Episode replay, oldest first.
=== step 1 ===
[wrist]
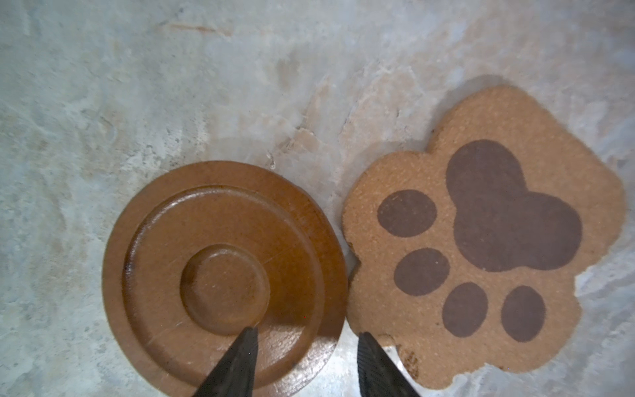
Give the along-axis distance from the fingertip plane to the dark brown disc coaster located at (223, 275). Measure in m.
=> 0.019m.
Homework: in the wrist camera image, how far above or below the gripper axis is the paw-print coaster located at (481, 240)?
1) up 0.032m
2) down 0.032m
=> 1
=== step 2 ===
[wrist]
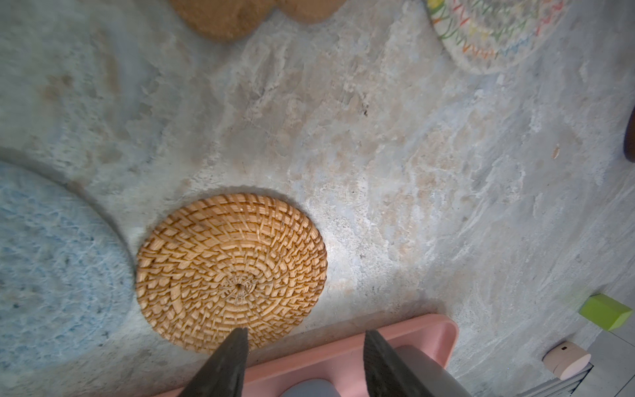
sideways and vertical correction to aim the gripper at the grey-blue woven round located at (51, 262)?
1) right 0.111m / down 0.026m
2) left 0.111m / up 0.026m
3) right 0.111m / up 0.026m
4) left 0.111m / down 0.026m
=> 2
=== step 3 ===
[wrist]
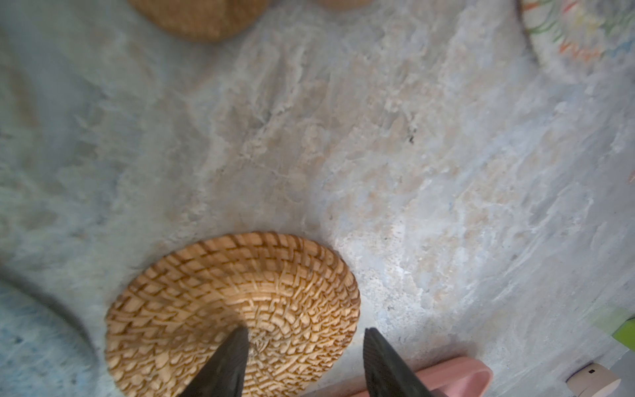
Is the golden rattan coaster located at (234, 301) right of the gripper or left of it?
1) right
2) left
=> 2
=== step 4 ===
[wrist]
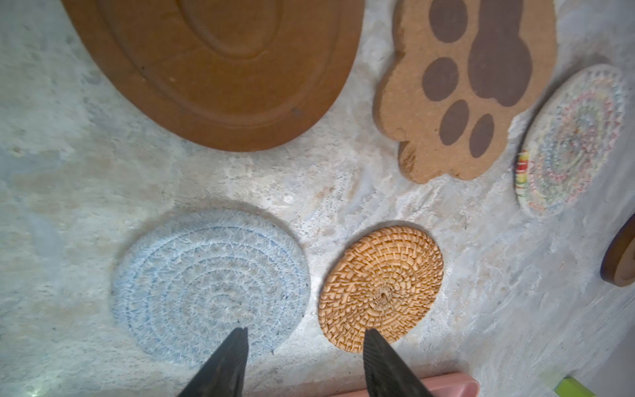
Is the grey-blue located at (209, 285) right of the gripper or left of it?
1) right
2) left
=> 2
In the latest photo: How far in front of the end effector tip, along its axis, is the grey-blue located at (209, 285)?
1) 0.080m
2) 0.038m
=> 2
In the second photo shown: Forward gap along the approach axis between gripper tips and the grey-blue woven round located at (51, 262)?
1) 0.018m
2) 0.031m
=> 1
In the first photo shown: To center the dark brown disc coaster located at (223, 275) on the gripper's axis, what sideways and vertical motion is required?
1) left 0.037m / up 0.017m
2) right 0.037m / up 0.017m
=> 1
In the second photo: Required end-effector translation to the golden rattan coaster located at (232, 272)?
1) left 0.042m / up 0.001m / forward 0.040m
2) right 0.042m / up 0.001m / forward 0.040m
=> 1
